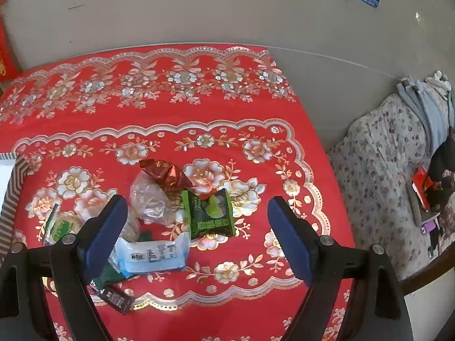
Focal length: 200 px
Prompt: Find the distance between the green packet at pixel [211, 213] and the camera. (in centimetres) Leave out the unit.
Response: 23.0

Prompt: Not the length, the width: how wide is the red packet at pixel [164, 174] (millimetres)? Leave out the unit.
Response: 32

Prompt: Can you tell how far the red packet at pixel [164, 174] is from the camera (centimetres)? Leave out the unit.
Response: 25.1

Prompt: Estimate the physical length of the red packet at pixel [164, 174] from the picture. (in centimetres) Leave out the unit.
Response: 5.9

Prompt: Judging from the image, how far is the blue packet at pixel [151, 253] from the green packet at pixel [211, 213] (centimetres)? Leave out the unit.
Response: 8.4

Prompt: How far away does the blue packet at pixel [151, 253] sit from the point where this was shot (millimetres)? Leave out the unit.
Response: 191

